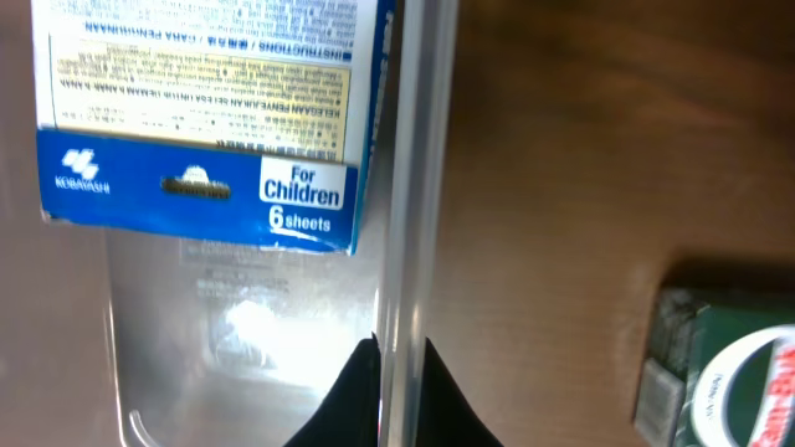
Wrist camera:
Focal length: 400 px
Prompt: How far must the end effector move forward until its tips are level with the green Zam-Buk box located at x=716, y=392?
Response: Approx. 0.031 meters.

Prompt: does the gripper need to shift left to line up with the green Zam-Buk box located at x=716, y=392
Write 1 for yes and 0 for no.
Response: 0

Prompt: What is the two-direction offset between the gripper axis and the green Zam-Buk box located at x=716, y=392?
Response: Right: 0.112 meters, then down: 0.041 meters.

